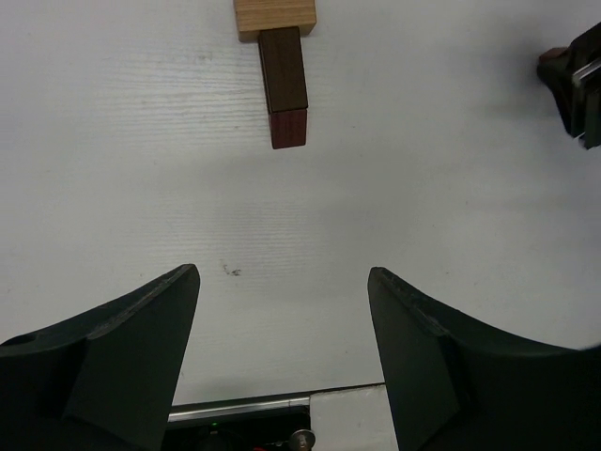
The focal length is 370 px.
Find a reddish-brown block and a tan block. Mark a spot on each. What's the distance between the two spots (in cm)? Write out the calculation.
Reddish-brown block: pixel (286, 124), depth ≈ 29.8 cm
Tan block: pixel (301, 14), depth ≈ 27.0 cm
Difference in the image plane ≈ 7.5 cm
Depth difference = 29.8 - 27.0 = 2.8 cm
Distance = √(difference in the image plane² + depth difference²) = √(7.5² + 2.8²) = 8.0 cm
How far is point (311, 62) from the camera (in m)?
0.31
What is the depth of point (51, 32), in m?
0.28
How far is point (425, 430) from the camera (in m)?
0.09
